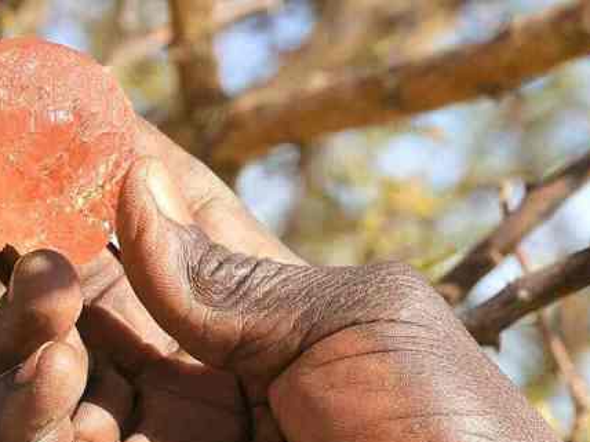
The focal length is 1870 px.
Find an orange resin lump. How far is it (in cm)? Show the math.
Pixel: (51, 150)
Edge pixels: (51, 43), (51, 247)
Size in the image = 247 - 43 = 204 px
Real size ≈ 5.4 cm
Depth = focal length · real size / size in the image = 1870 · 5.4 / 204 = 49.5 cm
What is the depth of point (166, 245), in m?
0.478
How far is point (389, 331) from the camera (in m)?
0.480
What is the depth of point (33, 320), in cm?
44.6
